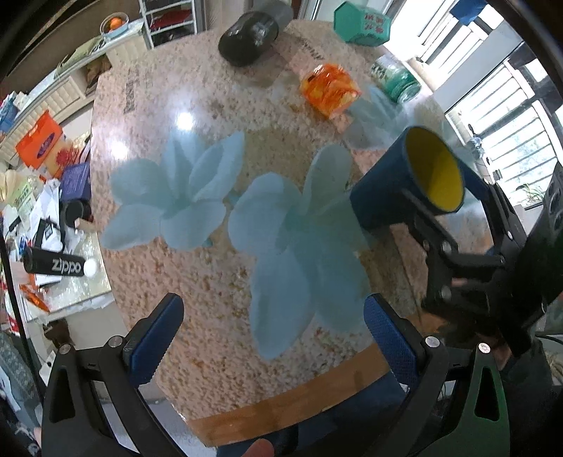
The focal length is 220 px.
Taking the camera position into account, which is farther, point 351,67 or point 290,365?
point 351,67

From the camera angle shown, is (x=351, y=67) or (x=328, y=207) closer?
(x=328, y=207)

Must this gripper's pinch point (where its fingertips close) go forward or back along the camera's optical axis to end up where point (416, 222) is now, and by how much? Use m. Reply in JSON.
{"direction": "back", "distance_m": 0.022}

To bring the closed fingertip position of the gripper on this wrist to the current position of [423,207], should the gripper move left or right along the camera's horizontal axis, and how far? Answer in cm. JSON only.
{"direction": "right", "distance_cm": 8.9}

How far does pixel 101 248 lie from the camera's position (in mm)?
187

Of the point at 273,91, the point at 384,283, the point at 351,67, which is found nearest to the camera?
the point at 384,283

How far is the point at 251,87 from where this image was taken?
246 millimetres

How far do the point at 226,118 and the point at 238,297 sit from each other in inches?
8.09

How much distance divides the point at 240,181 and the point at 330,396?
0.871 ft

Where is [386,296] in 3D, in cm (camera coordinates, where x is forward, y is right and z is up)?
(22.1, 12.7, -7.3)

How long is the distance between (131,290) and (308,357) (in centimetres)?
20.1

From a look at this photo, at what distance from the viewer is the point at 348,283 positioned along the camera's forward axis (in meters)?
0.22

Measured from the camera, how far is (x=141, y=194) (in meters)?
0.20

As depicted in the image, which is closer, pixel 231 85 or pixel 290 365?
pixel 290 365

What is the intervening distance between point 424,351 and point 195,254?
0.20 metres

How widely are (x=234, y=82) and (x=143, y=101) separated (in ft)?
0.45

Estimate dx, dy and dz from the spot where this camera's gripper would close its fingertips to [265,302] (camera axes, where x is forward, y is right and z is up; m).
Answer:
(0.074, -0.011, -0.032)

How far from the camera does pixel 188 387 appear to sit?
0.18 metres

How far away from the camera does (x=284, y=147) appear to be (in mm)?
235

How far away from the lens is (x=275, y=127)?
0.24 meters

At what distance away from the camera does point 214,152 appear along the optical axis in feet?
0.73

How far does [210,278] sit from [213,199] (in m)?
0.08

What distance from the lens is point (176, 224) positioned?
0.20 m

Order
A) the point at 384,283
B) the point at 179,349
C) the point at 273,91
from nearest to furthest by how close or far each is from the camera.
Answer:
the point at 179,349, the point at 384,283, the point at 273,91

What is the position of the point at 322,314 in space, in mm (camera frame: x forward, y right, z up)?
(209, 47, -83)

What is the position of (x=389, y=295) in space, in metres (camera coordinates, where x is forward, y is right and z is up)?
(0.222, 0.132, -0.073)

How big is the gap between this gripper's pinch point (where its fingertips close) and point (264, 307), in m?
0.08
